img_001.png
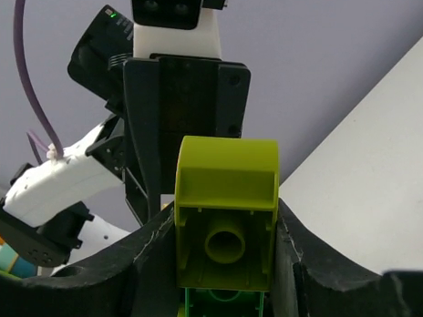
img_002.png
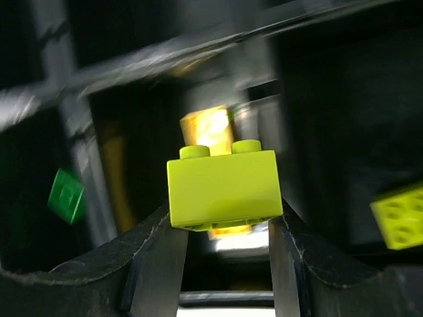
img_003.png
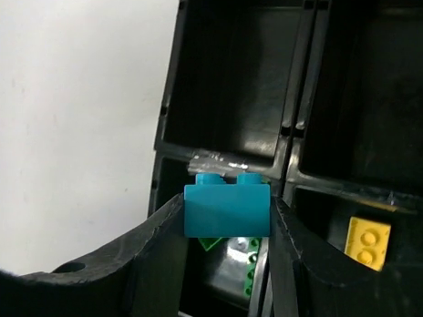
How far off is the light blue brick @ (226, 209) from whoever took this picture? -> roughly 13.3 cm
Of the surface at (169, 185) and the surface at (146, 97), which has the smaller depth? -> the surface at (169, 185)
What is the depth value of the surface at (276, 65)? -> roughly 34.0 cm
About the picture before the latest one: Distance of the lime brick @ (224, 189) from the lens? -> roughly 10.3 cm
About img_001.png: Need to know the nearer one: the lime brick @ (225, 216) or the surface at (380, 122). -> the lime brick @ (225, 216)
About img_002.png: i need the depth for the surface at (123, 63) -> roughly 20.7 cm
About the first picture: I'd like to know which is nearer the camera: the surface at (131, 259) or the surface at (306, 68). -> the surface at (131, 259)
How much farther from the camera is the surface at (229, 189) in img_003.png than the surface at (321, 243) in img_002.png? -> 4.2 cm
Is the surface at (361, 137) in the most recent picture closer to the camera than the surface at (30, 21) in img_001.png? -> yep
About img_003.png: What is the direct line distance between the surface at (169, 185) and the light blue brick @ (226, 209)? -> roughly 19.6 cm
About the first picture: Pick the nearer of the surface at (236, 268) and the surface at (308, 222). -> the surface at (236, 268)
